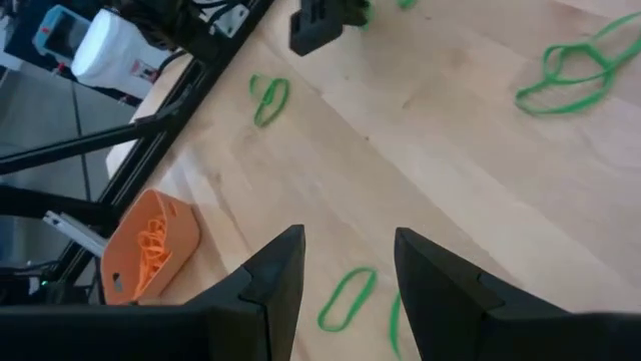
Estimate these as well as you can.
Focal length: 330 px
(1) Is the orange basket near (156, 202) less than 70cm away from the gripper tips or not?
Solution: Yes
